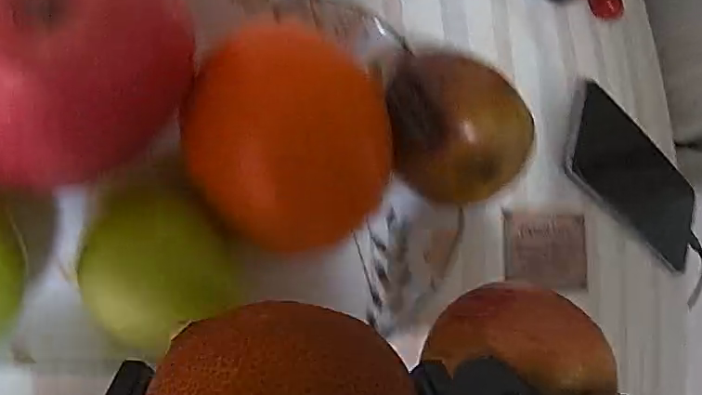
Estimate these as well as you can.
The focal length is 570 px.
To slide the orange at x=287, y=141 until it touches the brown apple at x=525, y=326, which way, right or left, must the orange at x=287, y=141 be pushed as seen in the image?
right
Would pulling the brown apple to the left bring it closer to the centre of the photo?
yes
If someone viewed this photo upside down, would the brown apple look higher than the orange at x=287, y=141 to them?
yes
Trimming the picture strip by strip from its bottom, does the brown apple survive longer than the orange at x=287, y=141?
no
